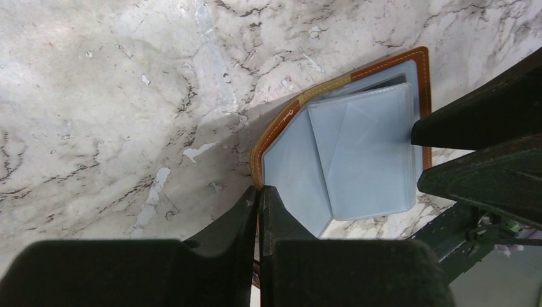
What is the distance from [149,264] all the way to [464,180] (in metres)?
0.141

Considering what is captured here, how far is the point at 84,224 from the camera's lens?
0.139m

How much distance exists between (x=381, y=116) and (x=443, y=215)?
7.87 inches

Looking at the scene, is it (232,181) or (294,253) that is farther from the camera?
(232,181)

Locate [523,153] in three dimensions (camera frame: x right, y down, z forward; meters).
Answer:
(0.102, -0.002, 0.112)

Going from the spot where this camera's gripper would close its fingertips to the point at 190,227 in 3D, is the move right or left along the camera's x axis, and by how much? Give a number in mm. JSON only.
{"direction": "left", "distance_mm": 43}

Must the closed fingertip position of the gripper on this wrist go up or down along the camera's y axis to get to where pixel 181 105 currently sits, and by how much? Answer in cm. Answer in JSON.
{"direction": "up", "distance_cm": 4.5}

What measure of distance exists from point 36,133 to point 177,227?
3.22 inches

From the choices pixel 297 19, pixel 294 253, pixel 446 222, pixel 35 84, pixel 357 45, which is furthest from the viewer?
pixel 446 222

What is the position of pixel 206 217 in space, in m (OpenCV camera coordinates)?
(-0.041, 0.037, 0.169)

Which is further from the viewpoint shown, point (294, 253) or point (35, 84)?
point (35, 84)

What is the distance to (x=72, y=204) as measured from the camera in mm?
134

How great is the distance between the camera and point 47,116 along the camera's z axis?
119 mm

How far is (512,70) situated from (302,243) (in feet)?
0.572

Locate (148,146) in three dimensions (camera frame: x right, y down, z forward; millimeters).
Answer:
(-64, -6, 141)

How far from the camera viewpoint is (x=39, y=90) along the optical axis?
0.115 meters

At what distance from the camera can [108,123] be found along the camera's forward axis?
0.130 metres

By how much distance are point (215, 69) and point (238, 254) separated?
10.6cm

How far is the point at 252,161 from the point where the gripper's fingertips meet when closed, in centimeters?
2.1

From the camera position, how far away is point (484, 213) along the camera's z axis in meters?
0.332

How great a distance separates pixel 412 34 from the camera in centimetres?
20.0

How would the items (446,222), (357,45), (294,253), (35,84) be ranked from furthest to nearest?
(446,222) → (357,45) → (35,84) → (294,253)

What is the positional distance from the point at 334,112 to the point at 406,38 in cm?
8.7

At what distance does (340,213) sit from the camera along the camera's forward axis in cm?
20.2

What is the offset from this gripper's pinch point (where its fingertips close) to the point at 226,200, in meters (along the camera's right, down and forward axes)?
(-0.022, 0.008, 0.023)

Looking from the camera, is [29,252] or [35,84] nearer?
[29,252]

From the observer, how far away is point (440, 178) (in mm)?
132
